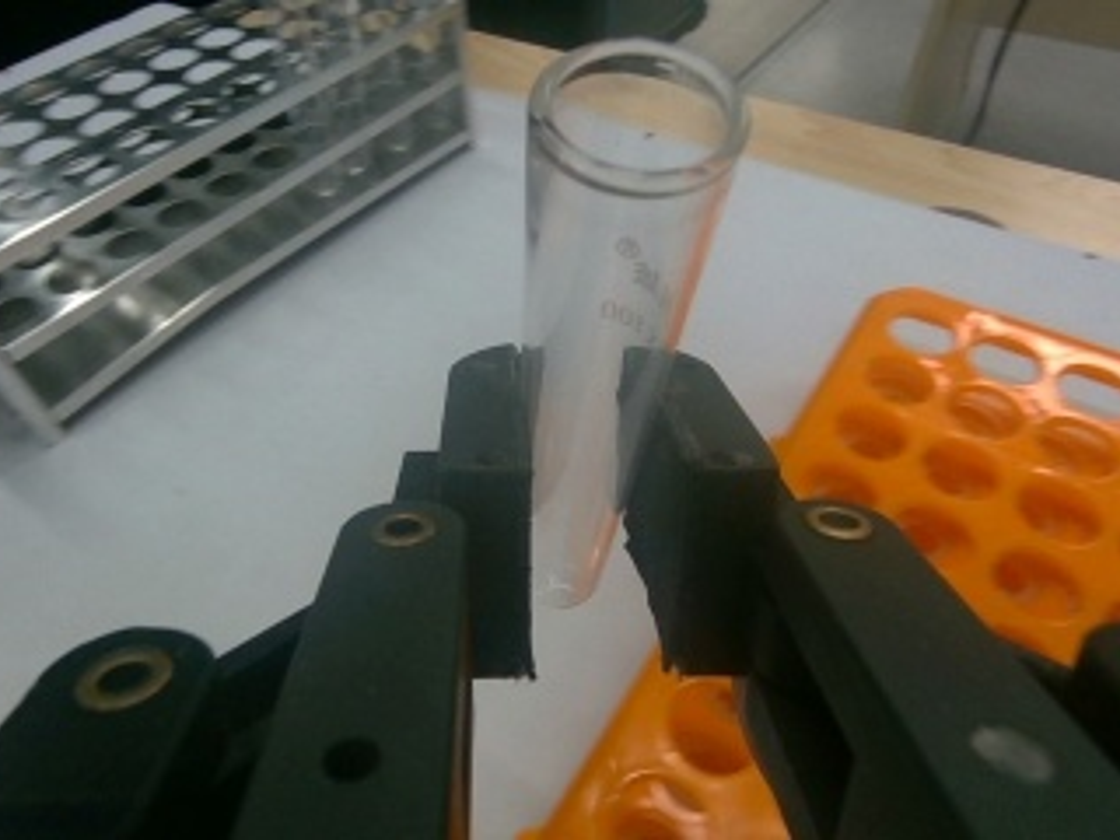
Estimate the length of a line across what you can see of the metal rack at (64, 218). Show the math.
True size ~ 11.4 cm
Edges: (108, 51), (214, 303)
Size in the image = sqrt((214 - 108)**2 + (303 - 51)**2) = 273 px
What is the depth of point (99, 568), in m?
0.237
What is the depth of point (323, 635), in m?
0.061
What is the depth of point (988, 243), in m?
0.320
